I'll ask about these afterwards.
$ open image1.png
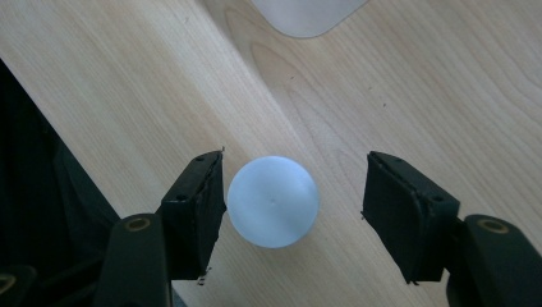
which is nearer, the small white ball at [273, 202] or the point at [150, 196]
the small white ball at [273, 202]
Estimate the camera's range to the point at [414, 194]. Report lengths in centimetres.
7.2 centimetres
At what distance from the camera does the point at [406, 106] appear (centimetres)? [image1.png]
17.6 centimetres
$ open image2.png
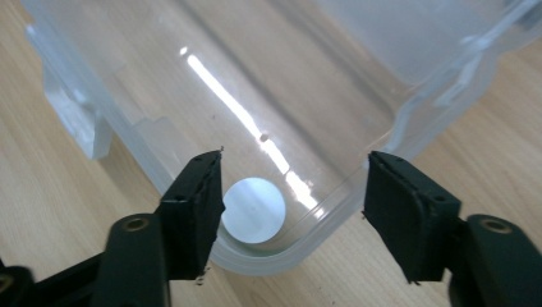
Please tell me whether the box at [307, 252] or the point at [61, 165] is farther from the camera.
the point at [61, 165]
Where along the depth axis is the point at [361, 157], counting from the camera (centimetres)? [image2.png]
23.8 centimetres
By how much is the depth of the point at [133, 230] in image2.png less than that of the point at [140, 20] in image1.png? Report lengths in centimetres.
11.4 centimetres
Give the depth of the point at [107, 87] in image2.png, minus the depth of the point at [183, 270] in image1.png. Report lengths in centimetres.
17.9 centimetres
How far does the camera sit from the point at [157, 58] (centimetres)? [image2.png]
26.2 centimetres
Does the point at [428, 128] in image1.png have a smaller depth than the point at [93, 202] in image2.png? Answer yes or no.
yes
